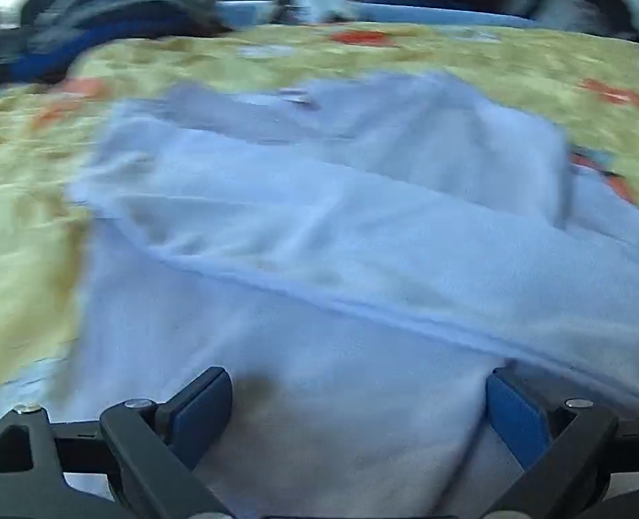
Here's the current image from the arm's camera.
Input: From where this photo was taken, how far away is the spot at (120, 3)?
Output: around 60.7 cm
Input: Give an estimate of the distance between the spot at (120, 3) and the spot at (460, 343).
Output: around 67.0 cm
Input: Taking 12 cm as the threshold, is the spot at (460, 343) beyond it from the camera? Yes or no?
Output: yes
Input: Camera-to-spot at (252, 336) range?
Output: around 18.2 cm
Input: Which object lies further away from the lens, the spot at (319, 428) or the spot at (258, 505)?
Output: the spot at (319, 428)
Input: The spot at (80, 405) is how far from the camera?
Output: around 15.6 cm
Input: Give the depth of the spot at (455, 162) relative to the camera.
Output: around 29.5 cm
